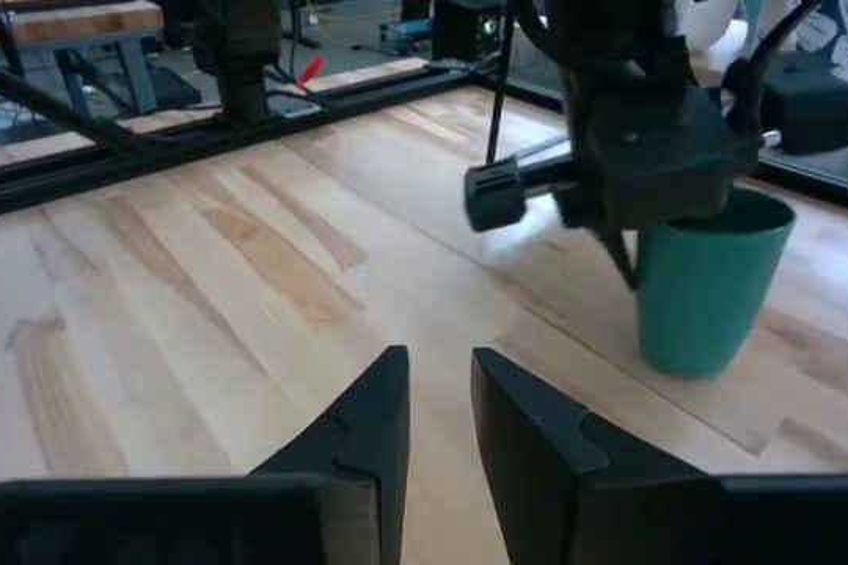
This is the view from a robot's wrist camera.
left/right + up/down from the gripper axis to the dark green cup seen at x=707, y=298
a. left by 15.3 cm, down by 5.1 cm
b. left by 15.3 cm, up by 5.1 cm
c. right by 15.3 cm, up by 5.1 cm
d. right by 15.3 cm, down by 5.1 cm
d
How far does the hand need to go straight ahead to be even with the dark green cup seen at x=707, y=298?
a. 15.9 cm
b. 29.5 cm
a
